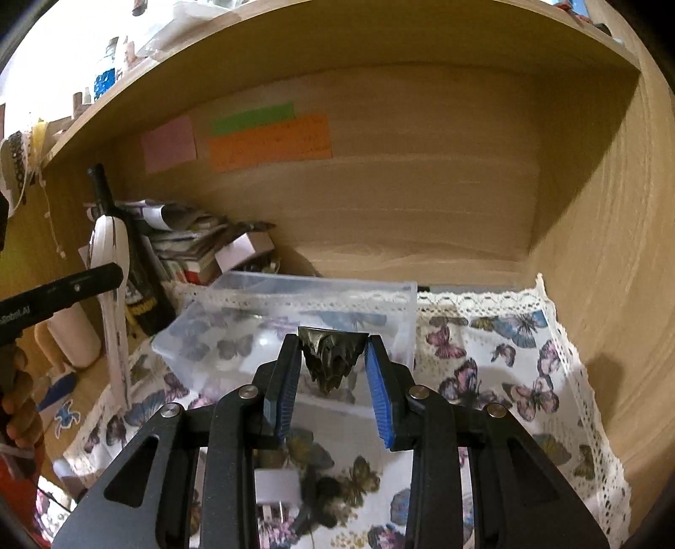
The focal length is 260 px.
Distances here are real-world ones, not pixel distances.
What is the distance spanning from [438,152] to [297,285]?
0.871 ft

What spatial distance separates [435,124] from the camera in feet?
0.93

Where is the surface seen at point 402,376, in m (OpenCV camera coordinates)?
(0.027, 0.036, 0.090)

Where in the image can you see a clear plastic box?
(295,308)

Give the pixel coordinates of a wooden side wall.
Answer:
[612,254]

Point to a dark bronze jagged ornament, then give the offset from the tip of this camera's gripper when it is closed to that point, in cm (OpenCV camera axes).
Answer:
(331, 355), offset (-0.1, -0.2, -1.2)

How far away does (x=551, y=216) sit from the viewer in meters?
0.26

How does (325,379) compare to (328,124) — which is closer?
(325,379)

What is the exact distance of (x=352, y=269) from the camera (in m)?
0.44

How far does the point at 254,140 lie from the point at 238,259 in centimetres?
18.6

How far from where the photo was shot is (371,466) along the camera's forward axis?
18.3 centimetres

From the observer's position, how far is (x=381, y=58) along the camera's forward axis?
21.9 cm

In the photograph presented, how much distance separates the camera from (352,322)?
1.130ft

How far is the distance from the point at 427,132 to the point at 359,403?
0.34 m

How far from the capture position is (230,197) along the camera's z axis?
41.0 centimetres

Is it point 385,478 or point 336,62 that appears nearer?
point 385,478

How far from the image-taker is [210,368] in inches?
11.48

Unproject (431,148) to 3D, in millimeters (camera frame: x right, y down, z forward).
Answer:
(137, -181, 305)

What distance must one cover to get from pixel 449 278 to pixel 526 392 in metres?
0.23

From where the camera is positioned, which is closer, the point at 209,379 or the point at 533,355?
the point at 209,379
